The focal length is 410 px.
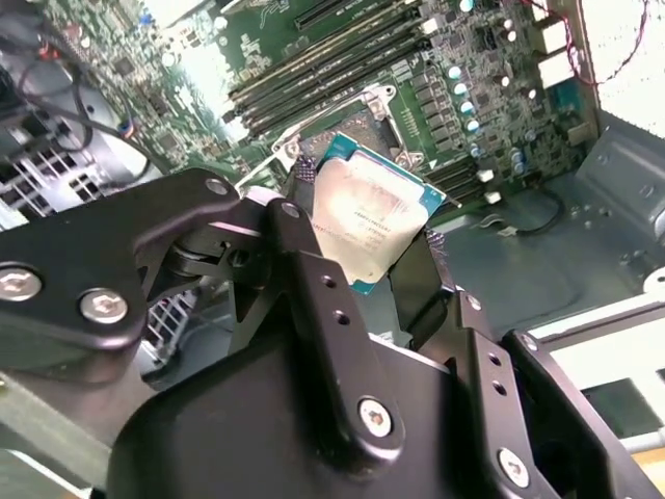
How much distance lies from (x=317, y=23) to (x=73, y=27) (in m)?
0.169

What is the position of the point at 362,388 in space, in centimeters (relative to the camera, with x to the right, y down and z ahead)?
(0.5, 2.2, 6.6)

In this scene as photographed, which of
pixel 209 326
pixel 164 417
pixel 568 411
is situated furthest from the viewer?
pixel 209 326

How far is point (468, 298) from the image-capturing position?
0.397 feet

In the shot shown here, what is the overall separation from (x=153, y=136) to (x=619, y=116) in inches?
12.61

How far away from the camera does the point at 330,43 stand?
278 mm

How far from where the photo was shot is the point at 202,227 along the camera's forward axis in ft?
0.323

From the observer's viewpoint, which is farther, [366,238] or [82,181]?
[82,181]

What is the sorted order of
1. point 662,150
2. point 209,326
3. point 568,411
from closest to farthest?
point 568,411 < point 662,150 < point 209,326

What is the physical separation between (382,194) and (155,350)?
279 millimetres

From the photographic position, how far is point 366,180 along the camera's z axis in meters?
0.139

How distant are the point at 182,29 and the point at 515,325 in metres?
0.285

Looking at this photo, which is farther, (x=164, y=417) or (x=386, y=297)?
(x=386, y=297)

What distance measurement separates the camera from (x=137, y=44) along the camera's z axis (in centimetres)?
28.5

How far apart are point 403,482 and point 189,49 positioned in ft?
0.997

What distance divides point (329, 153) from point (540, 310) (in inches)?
6.37

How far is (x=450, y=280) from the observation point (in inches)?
5.15

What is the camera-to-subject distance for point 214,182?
107 mm

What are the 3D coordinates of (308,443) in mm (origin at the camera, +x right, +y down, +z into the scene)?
(-3, 30, 62)

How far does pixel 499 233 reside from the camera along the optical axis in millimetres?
308

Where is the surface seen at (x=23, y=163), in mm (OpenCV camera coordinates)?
(-222, -61, 295)

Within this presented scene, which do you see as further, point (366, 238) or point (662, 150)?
point (662, 150)

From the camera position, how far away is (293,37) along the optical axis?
0.916ft
